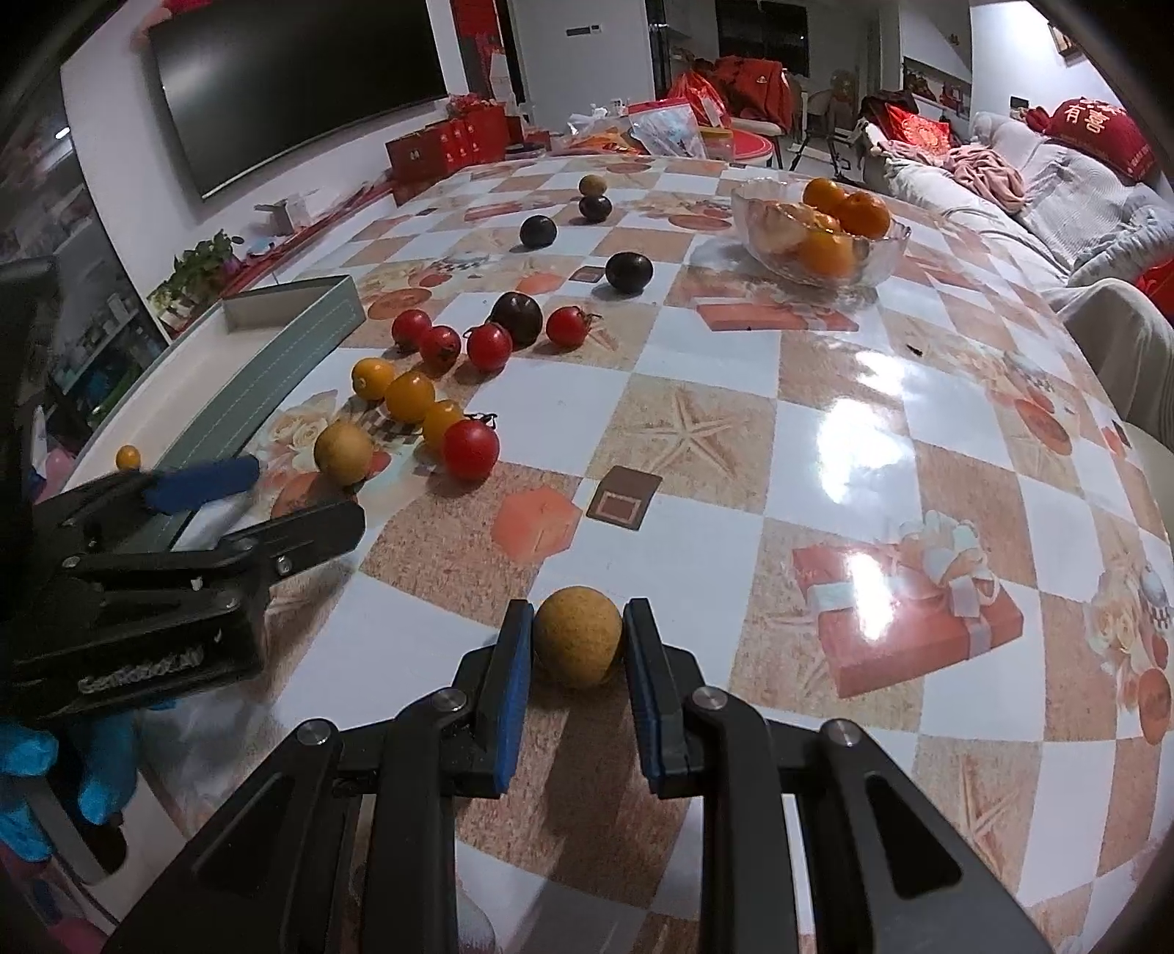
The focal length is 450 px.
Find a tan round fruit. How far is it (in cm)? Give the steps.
Pixel: (577, 621)
Edges: (534, 622), (617, 650)
Apparent size = sqrt((617 - 534)^2 + (650 - 622)^2) = 88 px
Real size ≈ 2.1 cm
Distance = focal length * real size / apparent size = 450 * 2.1 / 88 = 10.7 cm
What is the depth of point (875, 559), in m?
0.126
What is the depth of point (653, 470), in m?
0.160
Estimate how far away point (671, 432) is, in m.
0.169
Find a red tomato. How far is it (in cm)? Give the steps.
Pixel: (470, 442)
Edges: (465, 419), (476, 480)
Apparent size = sqrt((476 - 465)^2 + (480 - 419)^2) = 62 px
Real size ≈ 2.3 cm
Distance = focal length * real size / apparent size = 450 * 2.3 / 62 = 16.7 cm
